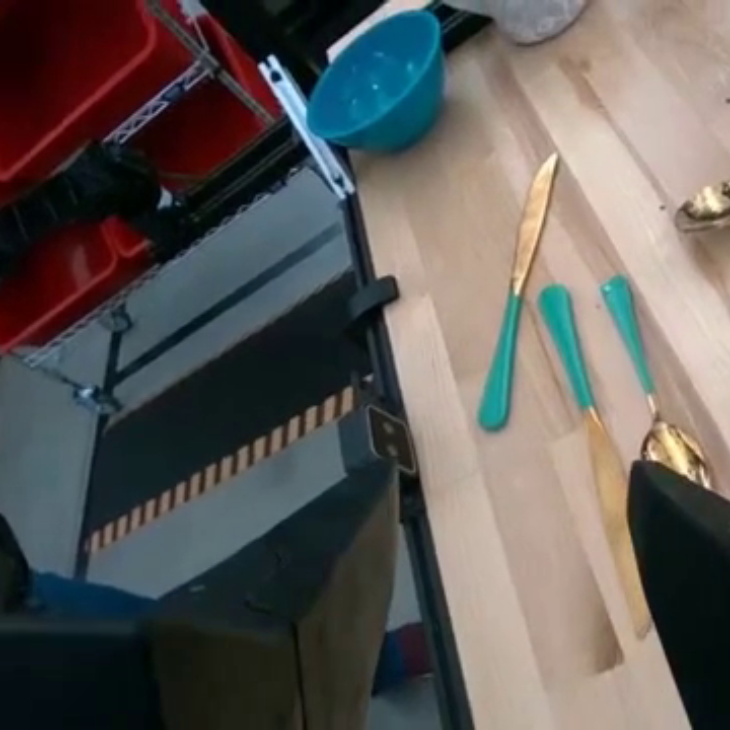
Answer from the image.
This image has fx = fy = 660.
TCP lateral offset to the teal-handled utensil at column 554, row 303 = Right by 2.3 inches.
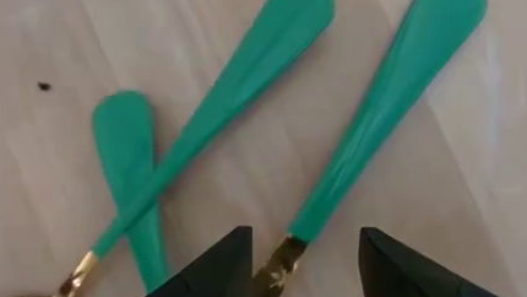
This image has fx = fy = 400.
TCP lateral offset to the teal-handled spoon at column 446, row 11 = Right by 1.8 inches.
